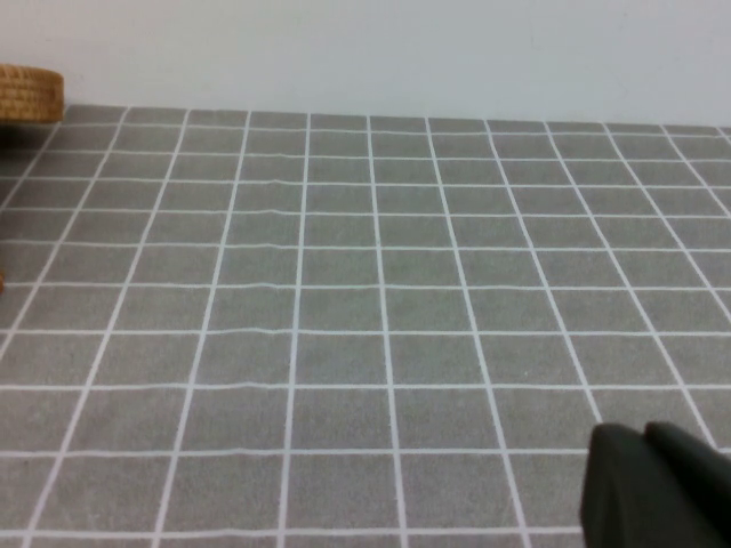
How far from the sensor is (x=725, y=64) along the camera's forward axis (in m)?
0.63

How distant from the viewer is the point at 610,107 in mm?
651

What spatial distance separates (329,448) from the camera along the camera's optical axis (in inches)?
13.38

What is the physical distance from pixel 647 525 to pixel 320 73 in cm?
57.2

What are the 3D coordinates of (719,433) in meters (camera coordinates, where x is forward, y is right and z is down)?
(0.383, 0.195, 0.079)

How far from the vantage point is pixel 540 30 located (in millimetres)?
596

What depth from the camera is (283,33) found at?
583 millimetres

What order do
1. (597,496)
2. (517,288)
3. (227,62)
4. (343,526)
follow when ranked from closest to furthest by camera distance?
(597,496)
(343,526)
(517,288)
(227,62)

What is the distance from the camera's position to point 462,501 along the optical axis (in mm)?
331

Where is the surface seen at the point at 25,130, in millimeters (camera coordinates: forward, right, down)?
(528, -255, -120)

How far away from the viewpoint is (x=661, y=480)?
94 mm

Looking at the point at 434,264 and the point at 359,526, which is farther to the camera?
the point at 434,264

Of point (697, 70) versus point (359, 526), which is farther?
point (697, 70)

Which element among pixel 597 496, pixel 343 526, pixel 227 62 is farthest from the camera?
pixel 227 62

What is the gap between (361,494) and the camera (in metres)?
0.33

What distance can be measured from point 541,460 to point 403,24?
392mm

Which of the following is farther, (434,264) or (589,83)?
(589,83)

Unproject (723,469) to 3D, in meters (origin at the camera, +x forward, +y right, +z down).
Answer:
(0.097, 0.050, 0.025)

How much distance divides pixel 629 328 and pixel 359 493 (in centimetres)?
21.1

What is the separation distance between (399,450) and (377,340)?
2.94 inches

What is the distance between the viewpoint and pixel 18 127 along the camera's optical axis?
53.0 cm

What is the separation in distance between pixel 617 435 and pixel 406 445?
0.24 metres

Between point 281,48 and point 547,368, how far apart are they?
0.36m
